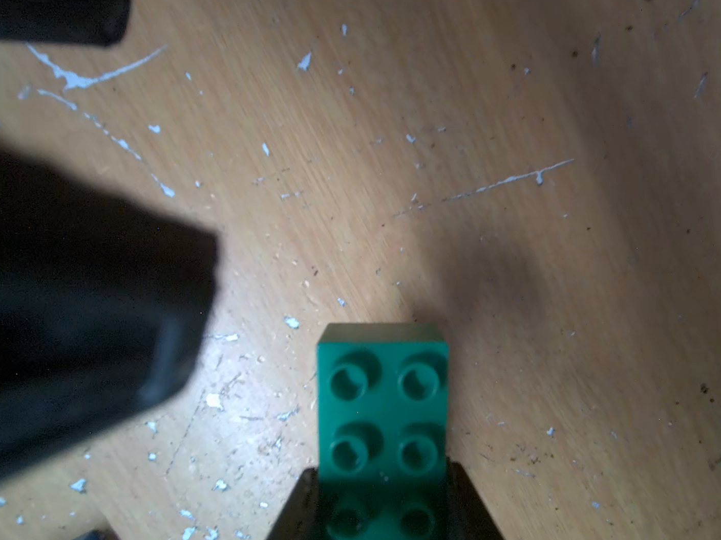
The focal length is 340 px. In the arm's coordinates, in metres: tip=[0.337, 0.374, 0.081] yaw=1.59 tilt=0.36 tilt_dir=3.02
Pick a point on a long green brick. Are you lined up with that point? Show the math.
Long green brick: pixel (382, 405)
Going straight down, the gripper lands at: (369, 486)
Gap right in the image ≈ 0.002 m
Gap up in the image ≈ 0.027 m
Image right, in the arm's axes = (cos(yaw), sin(yaw)) = (cos(1.59), sin(1.59)) = (-0.019, 1.000)
Image up, in the arm's axes = (-sin(yaw), cos(yaw)) = (-1.000, -0.019)
Move = gap right × image right + gap up × image up = 0.002 × (-0.019, 1.000) + 0.027 × (-1.000, -0.019) = (-0.027, 0.001) m
New position = tip + move = (0.337, 0.374) + (-0.027, 0.001) = (0.310, 0.375) m
Distance to move = √((-0.027)² + 0.001²) = 0.027 m
Lined up (within 0.02 m)? 0.027 ≥ 0.02, so no
